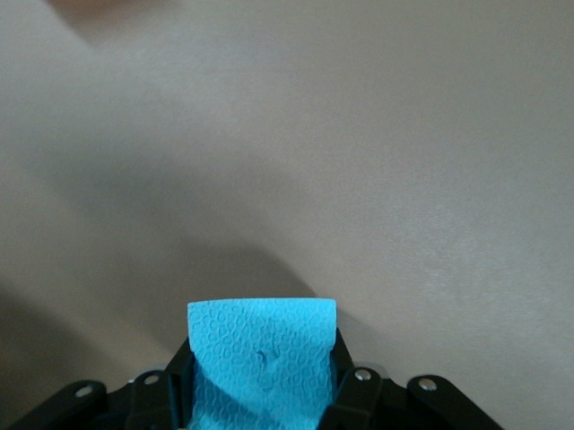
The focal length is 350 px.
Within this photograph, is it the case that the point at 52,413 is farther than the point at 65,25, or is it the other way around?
the point at 65,25

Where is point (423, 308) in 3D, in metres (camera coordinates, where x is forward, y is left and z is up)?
(0.194, -0.076, -0.052)

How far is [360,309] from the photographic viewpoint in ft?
0.645

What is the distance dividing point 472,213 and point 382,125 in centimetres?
7.0

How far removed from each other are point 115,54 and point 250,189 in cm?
11.6

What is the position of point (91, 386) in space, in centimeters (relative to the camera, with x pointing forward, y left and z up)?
(10.7, 6.2, -5.3)

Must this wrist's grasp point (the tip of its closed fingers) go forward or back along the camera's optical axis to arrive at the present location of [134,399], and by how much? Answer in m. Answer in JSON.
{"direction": "back", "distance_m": 0.063}

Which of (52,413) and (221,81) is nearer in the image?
(52,413)

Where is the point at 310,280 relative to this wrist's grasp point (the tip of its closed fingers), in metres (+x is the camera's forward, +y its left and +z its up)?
(0.035, -0.023, 0.023)

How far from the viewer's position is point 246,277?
201 mm

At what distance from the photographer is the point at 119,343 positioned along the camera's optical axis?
0.675 feet

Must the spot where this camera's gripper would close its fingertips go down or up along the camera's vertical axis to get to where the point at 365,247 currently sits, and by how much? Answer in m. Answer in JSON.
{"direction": "up", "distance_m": 0.042}

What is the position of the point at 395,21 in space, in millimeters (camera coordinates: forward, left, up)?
(194, -60, 111)

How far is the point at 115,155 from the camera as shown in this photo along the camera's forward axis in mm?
206

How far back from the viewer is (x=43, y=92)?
20.9 cm

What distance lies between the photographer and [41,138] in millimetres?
209

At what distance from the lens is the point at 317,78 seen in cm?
19.8

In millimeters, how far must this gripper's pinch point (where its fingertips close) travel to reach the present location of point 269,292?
40

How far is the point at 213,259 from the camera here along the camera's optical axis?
20.2cm

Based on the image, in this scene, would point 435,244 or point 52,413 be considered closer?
point 52,413

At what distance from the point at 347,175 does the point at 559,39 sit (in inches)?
5.36

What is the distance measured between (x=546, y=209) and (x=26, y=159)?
12.00 inches

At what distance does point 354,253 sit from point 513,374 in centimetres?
11.1

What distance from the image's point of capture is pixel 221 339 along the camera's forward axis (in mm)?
131

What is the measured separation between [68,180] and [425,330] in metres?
0.227
